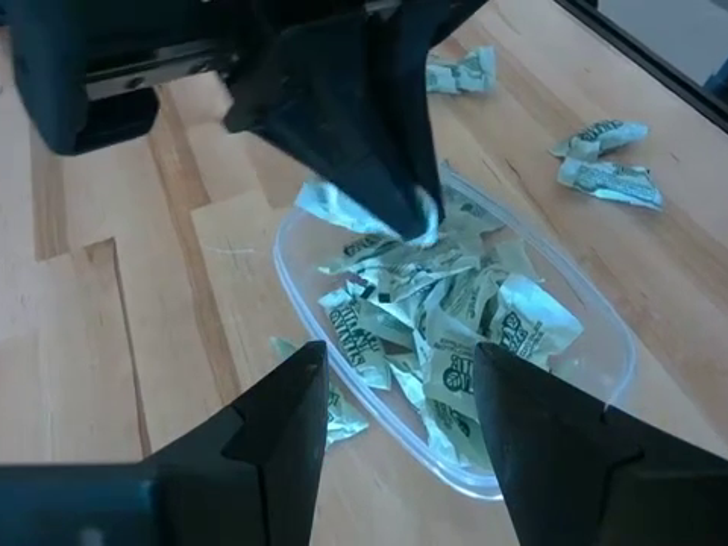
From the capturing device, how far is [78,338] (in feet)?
0.781

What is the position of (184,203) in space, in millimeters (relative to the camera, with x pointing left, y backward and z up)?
(105, -286, 40)

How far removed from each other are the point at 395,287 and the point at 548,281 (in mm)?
90

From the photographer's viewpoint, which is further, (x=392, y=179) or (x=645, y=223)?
(x=645, y=223)

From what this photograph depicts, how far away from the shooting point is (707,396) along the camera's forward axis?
0.690ft

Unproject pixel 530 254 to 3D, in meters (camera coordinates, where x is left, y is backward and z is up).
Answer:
(-0.086, -0.257, 0.010)

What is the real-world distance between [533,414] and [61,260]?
272mm

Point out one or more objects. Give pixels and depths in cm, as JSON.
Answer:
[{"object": "pale wrapper", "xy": [404, 276], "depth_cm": 20.5}]

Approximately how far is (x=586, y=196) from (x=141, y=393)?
25.2 centimetres

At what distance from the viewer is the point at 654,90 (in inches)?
12.86

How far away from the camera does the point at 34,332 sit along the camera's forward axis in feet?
0.790

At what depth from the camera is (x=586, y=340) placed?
22.8cm

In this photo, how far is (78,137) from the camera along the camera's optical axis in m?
0.146

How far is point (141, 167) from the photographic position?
30.4 centimetres

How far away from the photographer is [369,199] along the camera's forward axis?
0.562 feet

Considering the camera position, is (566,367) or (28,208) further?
(28,208)

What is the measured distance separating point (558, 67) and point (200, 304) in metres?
0.289

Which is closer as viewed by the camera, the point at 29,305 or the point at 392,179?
the point at 392,179
